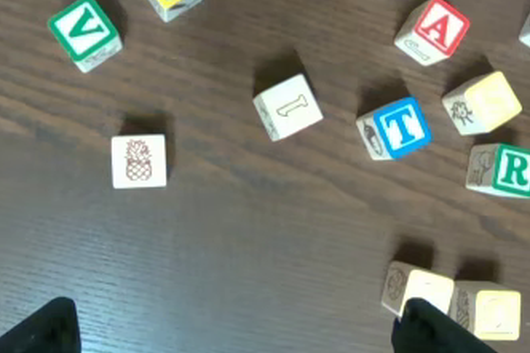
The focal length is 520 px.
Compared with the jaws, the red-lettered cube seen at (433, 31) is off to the right.
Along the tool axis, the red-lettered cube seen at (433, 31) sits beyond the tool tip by 25.3 centimeters.
